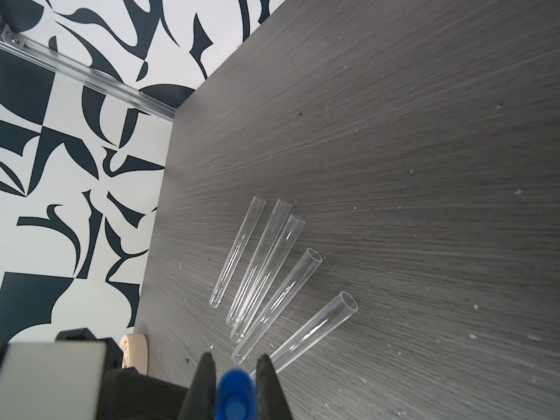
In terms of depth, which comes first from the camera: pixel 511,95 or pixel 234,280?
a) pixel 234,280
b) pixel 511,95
b
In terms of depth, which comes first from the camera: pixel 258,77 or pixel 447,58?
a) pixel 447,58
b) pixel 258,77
a
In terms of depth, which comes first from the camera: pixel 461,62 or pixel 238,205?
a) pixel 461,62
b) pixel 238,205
a
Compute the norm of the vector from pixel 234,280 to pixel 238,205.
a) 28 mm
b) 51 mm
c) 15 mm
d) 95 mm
d
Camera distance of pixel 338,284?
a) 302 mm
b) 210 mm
b
